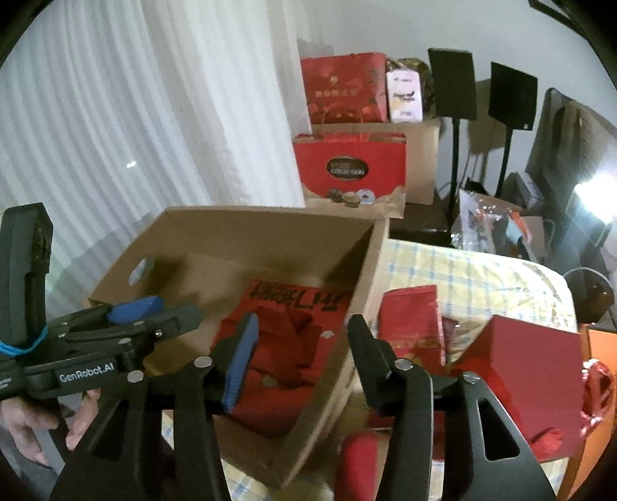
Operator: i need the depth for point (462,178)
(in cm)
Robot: 84.5 cm
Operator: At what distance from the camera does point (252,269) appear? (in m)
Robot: 0.370 m
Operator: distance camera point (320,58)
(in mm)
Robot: 476 mm
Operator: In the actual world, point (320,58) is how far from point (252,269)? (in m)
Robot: 0.578 m
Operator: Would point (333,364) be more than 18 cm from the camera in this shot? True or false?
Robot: false
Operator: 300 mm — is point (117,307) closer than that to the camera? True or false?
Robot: true
